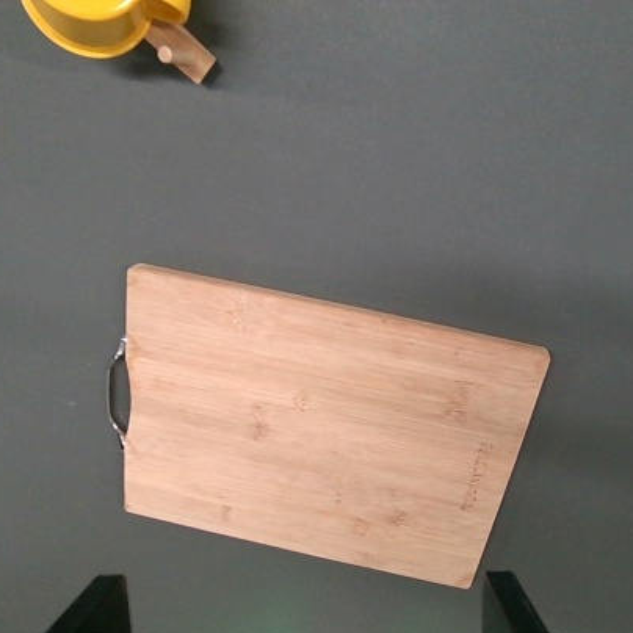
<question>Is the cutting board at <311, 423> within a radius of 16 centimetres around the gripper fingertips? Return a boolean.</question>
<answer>False</answer>
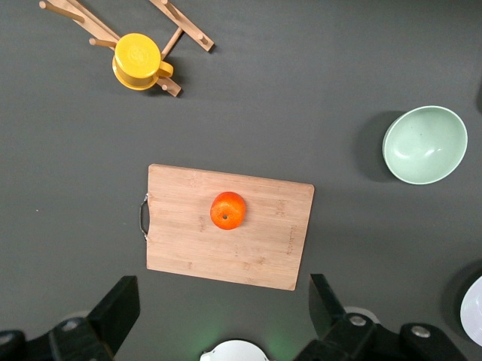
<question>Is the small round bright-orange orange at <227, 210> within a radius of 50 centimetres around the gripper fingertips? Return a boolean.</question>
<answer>True</answer>
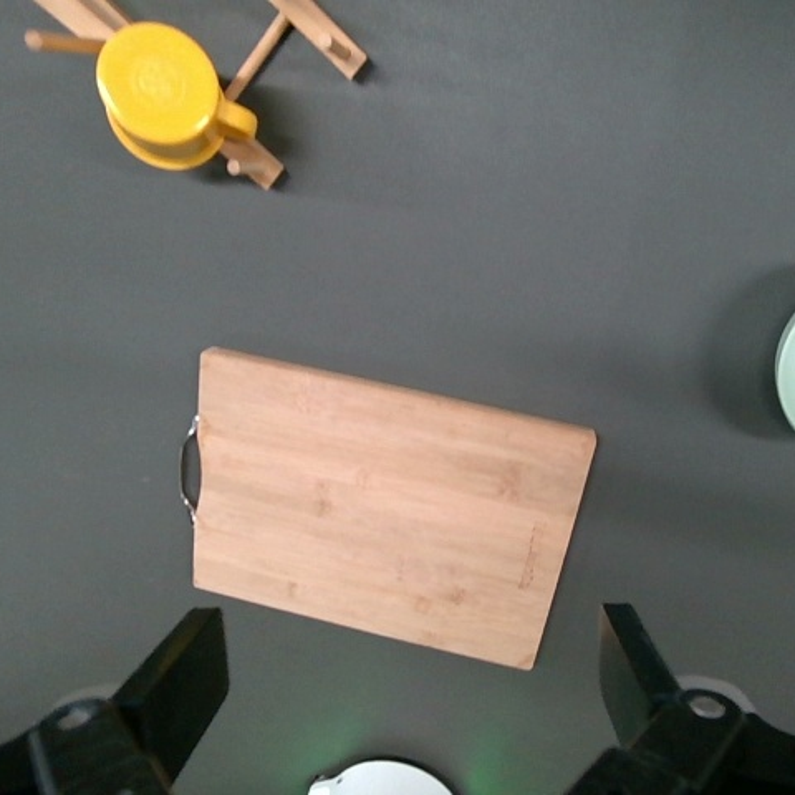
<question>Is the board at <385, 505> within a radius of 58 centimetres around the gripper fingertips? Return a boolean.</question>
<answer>True</answer>
